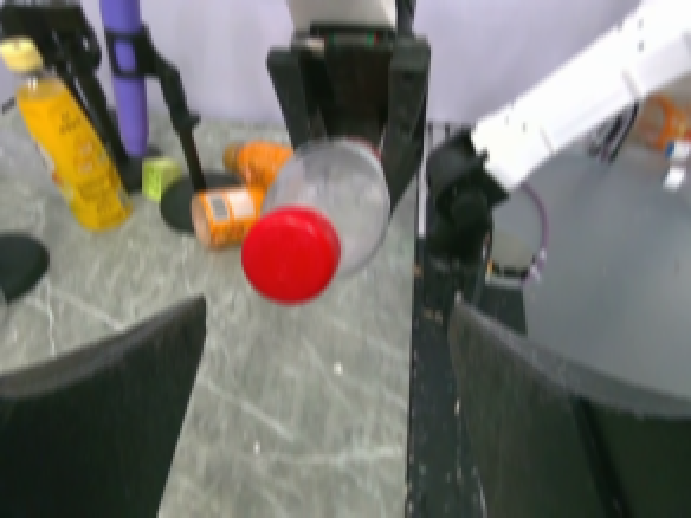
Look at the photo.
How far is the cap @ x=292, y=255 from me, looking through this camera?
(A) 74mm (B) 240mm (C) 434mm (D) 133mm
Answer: D
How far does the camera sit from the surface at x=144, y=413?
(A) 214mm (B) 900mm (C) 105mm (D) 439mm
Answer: C
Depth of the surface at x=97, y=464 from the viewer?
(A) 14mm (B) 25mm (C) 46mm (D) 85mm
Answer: D
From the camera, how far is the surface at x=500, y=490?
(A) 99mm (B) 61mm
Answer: A
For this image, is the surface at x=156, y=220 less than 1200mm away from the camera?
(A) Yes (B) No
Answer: A
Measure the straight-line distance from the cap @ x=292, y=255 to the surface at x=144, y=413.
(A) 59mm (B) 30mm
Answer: A
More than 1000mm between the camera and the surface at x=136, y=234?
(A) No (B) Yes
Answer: A
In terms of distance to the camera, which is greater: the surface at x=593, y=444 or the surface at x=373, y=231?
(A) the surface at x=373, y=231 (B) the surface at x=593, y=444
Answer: A
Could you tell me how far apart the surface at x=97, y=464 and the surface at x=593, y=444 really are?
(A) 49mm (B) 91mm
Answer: B
